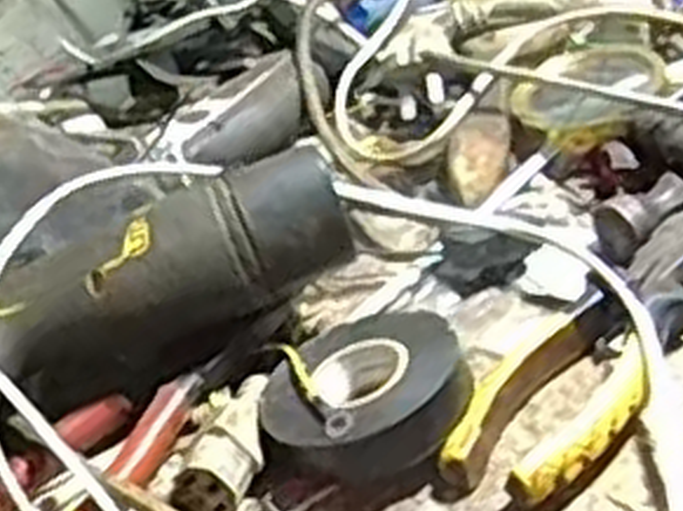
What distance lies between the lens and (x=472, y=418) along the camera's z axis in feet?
1.425

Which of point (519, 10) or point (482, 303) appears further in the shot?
point (519, 10)

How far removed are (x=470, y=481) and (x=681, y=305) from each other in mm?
104

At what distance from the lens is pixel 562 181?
22.66 inches

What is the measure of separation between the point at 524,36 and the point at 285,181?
0.210 meters

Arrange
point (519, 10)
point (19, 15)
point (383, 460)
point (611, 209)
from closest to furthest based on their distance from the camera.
1. point (383, 460)
2. point (611, 209)
3. point (519, 10)
4. point (19, 15)

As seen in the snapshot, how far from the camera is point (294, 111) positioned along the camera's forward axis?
60.8 centimetres

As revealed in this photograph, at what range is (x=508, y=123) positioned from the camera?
1.915ft

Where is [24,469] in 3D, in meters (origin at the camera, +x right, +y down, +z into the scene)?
(-0.112, 0.076, 0.462)

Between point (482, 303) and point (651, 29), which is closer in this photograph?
point (482, 303)

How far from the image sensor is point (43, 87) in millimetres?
675

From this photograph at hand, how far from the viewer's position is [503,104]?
1.923ft

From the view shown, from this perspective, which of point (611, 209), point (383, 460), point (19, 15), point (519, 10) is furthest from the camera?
point (19, 15)

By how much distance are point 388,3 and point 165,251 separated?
10.68 inches

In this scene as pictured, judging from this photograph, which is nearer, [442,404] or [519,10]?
[442,404]

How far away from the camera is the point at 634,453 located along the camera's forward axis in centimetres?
43.5

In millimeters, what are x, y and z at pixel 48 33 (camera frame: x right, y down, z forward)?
(-158, -119, 714)

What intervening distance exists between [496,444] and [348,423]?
5.8 centimetres

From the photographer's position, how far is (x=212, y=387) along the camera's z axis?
1.567 feet

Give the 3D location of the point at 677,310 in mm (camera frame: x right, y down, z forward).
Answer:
(120, 20, 467)

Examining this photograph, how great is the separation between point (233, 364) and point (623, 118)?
0.200 m

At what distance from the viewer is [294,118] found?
0.609m

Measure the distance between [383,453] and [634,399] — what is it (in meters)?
0.086
